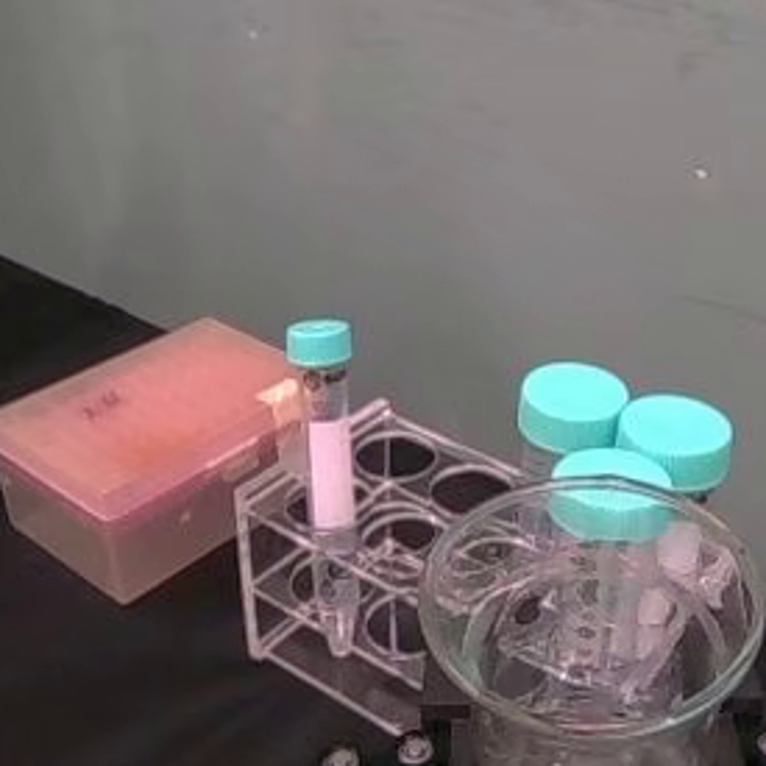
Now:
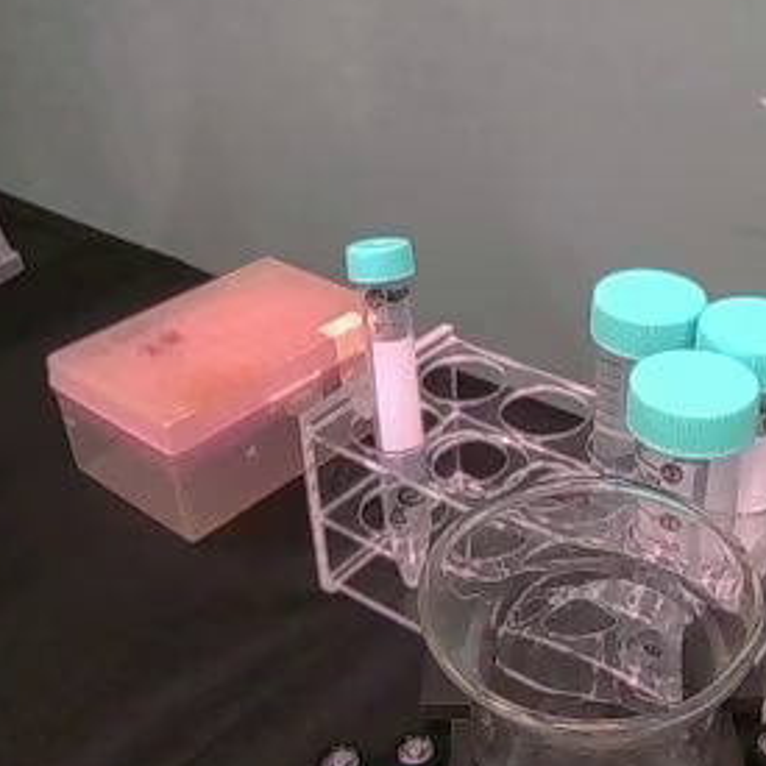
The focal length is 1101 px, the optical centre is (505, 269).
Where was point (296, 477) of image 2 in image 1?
[228, 542]
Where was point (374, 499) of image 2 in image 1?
[305, 570]
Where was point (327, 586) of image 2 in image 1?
[255, 653]
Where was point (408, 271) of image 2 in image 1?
[345, 355]
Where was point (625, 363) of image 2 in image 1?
[550, 455]
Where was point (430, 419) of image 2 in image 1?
[362, 494]
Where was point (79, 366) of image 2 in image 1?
[17, 426]
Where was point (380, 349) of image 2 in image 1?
[315, 428]
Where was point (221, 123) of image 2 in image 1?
[166, 162]
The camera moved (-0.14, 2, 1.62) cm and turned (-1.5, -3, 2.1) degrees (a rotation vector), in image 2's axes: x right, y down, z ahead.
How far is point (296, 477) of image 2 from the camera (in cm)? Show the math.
Same point in image 1: (228, 542)
Lens distortion: small
With the camera's turn undone = (228, 542) rotated by (1.5, 3, -2.1) degrees = (299, 517)
Disparity in y = 517 − 477 = 40 px
Pixels from centre = 517 − 269 = 248 px
Depth = (focal length × move down − pixels from centre × move ahead) / disparity = (1101 × 2 − 248 × 1.62) / 40 = (2202 − 401.76) / 40 = 1800.24 / 40 = 45.0 cm
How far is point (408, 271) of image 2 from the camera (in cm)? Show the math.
Same point in image 1: (345, 355)
Lens distortion: small
With the camera's turn undone = (345, 355) rotated by (1.5, 3, -2.1) degrees = (406, 330)
Disparity in y = 330 − 271 = 59 px
Pixels from centre = 330 − 269 = 61 px
Depth = (focal length × move down − pixels from centre × move ahead) / disparity = (1101 × 2 − 61 × 1.62) / 59 = (2202 − 98.82) / 59 = 2103.18 / 59 = 35.6 cm
